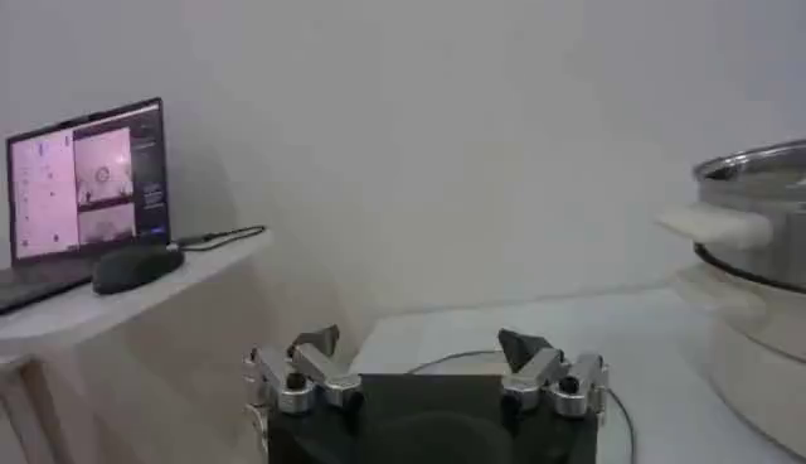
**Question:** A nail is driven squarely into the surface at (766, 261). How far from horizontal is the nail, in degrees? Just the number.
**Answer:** 7

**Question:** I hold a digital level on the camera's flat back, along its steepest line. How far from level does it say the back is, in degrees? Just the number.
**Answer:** 78

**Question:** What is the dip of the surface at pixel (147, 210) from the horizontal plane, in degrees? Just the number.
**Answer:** 70

